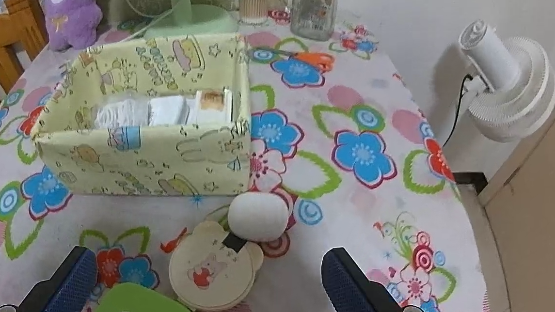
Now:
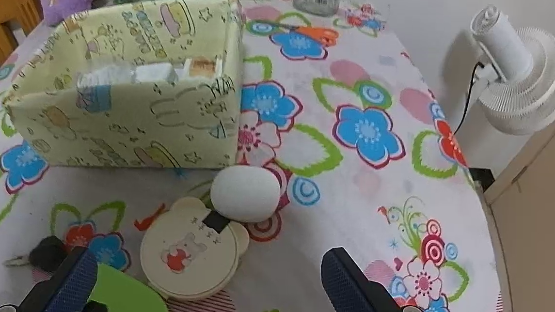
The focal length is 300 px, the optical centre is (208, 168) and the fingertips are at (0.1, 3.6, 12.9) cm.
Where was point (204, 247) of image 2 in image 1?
[225, 265]
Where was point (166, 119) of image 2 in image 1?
[190, 156]
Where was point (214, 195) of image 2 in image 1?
[231, 219]
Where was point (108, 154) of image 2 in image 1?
[133, 185]
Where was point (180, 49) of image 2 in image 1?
[191, 82]
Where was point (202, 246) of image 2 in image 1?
[223, 264]
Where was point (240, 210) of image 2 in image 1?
[254, 232]
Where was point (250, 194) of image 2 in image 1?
[262, 217]
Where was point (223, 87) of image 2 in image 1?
[240, 129]
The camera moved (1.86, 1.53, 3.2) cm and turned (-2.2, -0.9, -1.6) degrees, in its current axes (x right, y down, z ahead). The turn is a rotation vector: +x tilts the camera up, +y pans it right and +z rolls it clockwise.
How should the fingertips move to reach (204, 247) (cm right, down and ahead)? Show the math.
Same point in image 1: (225, 265)
Lens distortion: small
Corrected for the turn = (225, 265) rotated by (2.2, 0.9, 1.6) degrees = (227, 253)
Disparity in x = 227 - 204 = 23 px
Pixels from centre = 227 - 208 = 19 px
Depth = (focal length · move right - pixels from centre · move ahead) / disparity = (300 · 1.86 - 19 · 3.2) / 23 = (558 - 60.8) / 23 = 497.2 / 23 = 21.6 cm
Right of the camera = (x - centre x) · depth / focal length = (204 - 208) · 21.6 / 300 = -0.3 cm
Down from the camera = (y - centre y) · depth / focal length = (247 - 168) · 21.6 / 300 = 5.7 cm
From the fingertips = (right, down, depth) - fingertips = (-0.3, 5.7, 21.6) - (0.1, 3.6, 12.9) = (-0.4, 2.1, 8.7) cm
Between the fingers? no
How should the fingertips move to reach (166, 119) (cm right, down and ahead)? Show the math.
Same point in image 1: (190, 156)
Lens distortion: small
Corrected for the turn = (190, 156) rotated by (2.2, 0.9, 1.6) degrees = (195, 144)
Disparity in x = 195 - 166 = 29 px
Pixels from centre = 195 - 208 = -13 px
Depth = (focal length · move right - pixels from centre · move ahead) / disparity = (300 · 1.86 - (-13) · 3.2) / 29 = (558 - (-41.6)) / 29 = 599.6 / 29 = 20.7 cm
Right of the camera = (x - centre x) · depth / focal length = (166 - 208) · 20.7 / 300 = -2.9 cm
Down from the camera = (y - centre y) · depth / focal length = (119 - 168) · 20.7 / 300 = -3.4 cm
From the fingertips = (right, down, depth) - fingertips = (-2.9, -3.4, 20.7) - (0.1, 3.6, 12.9) = (-3.0, -7.0, 7.8) cm
Between the fingers? no
